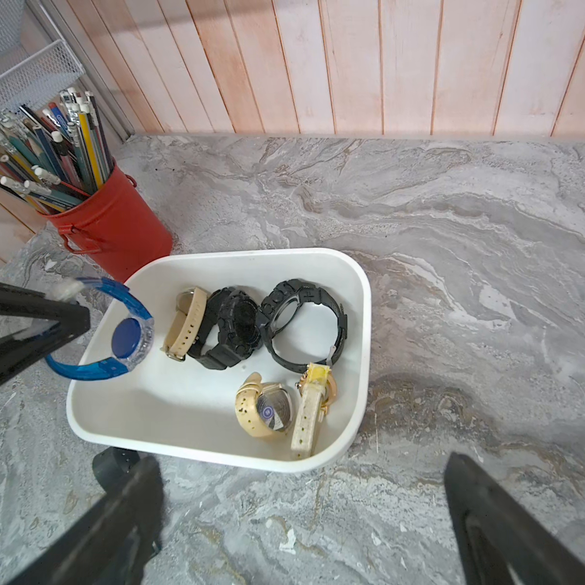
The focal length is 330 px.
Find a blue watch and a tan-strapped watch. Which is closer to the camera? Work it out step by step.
Blue watch: pixel (133, 336), depth ≈ 25.5 cm
Tan-strapped watch: pixel (191, 299), depth ≈ 35.0 cm
Compare the depths: 25.5 < 35.0
Closer to the camera: blue watch
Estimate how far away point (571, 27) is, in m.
0.319
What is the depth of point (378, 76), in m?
0.429
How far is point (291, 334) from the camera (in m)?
0.322
